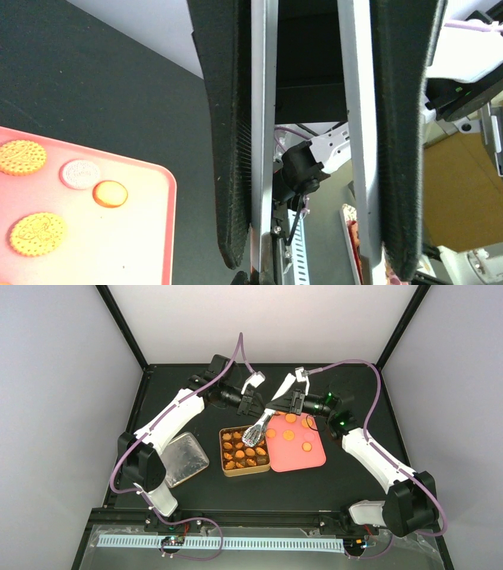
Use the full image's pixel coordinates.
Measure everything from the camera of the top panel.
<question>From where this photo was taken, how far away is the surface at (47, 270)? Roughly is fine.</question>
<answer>28 centimeters from the camera.</answer>
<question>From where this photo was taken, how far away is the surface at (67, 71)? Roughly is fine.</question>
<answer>43 centimeters from the camera.</answer>
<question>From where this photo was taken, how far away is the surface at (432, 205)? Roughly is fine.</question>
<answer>312 centimeters from the camera.</answer>
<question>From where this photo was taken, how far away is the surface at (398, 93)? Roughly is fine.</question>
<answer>6 centimeters from the camera.</answer>
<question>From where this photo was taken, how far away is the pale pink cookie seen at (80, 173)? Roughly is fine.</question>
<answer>34 centimeters from the camera.</answer>
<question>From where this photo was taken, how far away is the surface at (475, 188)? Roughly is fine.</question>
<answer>286 centimeters from the camera.</answer>
